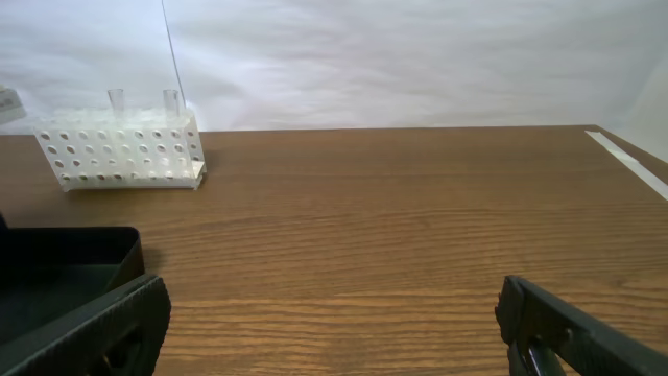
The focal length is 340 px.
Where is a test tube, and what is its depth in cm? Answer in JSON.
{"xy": [117, 99], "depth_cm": 44.4}
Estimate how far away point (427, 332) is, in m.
0.28
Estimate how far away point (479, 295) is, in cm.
31.2
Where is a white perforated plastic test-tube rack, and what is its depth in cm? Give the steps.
Location: (121, 147)
Opposite edges: (39, 141), (198, 137)
Size in pixels = sqrt((198 - 39)^2 + (141 - 137)^2) = 159 px
Real size: about 19.0 cm
Distance = focal length * real size / size in pixels = 340 * 19.0 / 159 = 40.6 cm
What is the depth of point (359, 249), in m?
0.36
